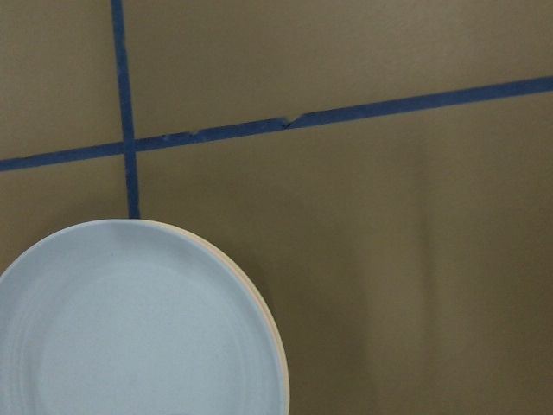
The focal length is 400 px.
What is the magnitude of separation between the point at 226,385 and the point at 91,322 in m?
0.112

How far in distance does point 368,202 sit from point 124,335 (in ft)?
0.667

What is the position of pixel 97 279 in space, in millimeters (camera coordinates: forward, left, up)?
(296, 134, -55)

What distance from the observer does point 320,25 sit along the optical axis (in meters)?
0.296

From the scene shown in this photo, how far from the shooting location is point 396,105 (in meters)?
0.284

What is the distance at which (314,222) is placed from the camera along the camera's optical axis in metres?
0.290

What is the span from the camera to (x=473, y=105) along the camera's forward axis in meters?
0.276

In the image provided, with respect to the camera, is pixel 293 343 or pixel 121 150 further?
pixel 121 150

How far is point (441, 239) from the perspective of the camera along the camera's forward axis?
275 millimetres

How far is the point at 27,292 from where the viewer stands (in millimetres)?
293

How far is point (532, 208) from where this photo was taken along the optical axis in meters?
0.268

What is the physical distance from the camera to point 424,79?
28.2cm

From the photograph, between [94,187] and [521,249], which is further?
[94,187]

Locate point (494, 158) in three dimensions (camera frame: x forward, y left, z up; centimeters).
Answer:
(27.2, -14.8, 3.2)

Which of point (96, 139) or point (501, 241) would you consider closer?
point (501, 241)

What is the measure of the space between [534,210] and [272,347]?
0.647 feet

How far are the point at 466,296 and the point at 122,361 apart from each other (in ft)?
0.820

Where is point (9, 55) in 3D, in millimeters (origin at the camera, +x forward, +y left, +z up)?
(340, 230, 129)

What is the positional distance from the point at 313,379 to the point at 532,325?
0.500 feet

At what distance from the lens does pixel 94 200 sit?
0.319 metres

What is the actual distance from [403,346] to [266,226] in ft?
0.417
